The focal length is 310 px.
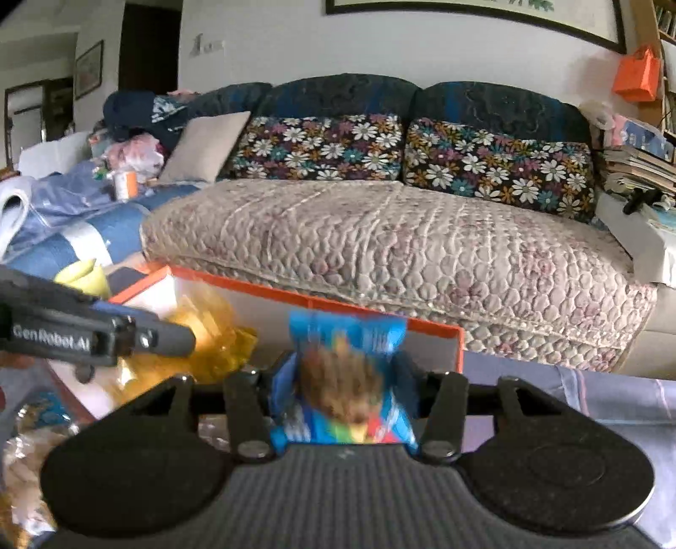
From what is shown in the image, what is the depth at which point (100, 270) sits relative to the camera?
354mm

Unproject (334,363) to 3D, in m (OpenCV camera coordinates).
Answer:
(-0.006, 0.034, 0.128)

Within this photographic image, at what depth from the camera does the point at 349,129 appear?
45.78 inches

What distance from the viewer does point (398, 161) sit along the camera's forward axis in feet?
3.654

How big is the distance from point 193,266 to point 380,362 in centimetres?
85.4

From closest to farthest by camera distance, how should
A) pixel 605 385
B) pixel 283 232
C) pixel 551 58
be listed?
pixel 605 385, pixel 283 232, pixel 551 58

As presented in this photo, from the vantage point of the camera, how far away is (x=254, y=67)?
59.11 inches

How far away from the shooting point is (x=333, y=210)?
80.4 cm

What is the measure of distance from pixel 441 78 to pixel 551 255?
3.601 ft

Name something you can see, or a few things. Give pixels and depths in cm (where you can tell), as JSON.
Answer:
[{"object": "blue cookie pack", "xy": [344, 375], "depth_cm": 12.5}, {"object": "yellow pack", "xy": [211, 337]}]

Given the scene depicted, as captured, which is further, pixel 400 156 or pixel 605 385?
pixel 400 156

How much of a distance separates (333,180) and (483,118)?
26.04 inches

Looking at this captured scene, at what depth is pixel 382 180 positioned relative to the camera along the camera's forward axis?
1.103m

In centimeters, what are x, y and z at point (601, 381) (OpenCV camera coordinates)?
(30.0, 11.9, 27.0)

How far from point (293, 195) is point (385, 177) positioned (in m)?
0.369

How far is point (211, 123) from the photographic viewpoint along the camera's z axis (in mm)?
1318

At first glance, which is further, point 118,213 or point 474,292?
point 118,213

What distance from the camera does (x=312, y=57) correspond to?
1.384 m
